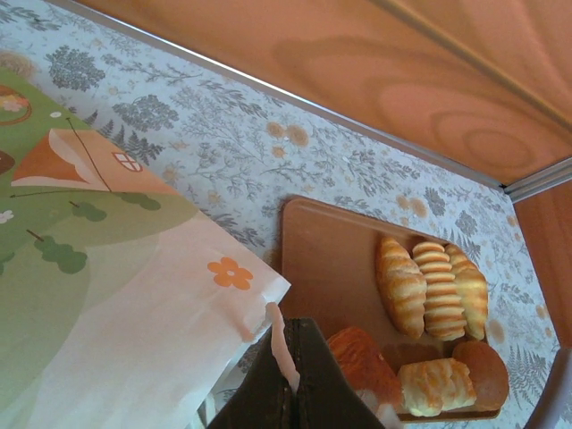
Question: Estimate the camera's range to the surface at [409, 357].
Options: 19 inches | 6 inches | 10 inches
Answer: 19 inches

Question: Based on this photo, what's the distance between the tray at [326, 259] and the surface at [76, 89]?
Options: 59 inches | 37 inches | 14 inches | 23 inches
Answer: 14 inches

Question: how far is it the surface at [263, 143] to the paper bag at [108, 269]
Options: 7 inches | 12 inches | 23 inches
Answer: 12 inches

Question: Need the closer of the paper bag at [108, 269] and the tray at [326, 259] to the camera.
Options: the paper bag | the tray
Answer: the paper bag

Question: What distance is the surface at [97, 290] from the camera at?
Options: 15 inches | 9 inches
Answer: 9 inches

